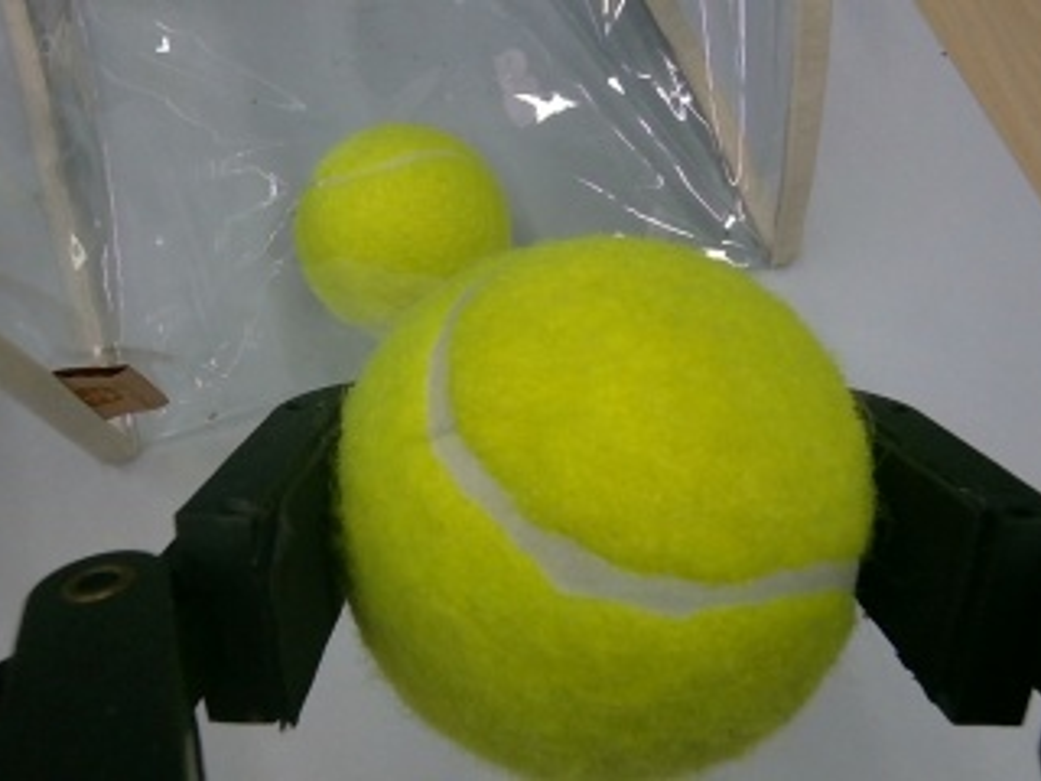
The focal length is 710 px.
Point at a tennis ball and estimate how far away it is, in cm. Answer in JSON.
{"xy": [609, 496], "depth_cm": 6.5}
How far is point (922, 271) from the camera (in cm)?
26.9
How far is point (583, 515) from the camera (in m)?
0.065
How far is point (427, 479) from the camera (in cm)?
7.0
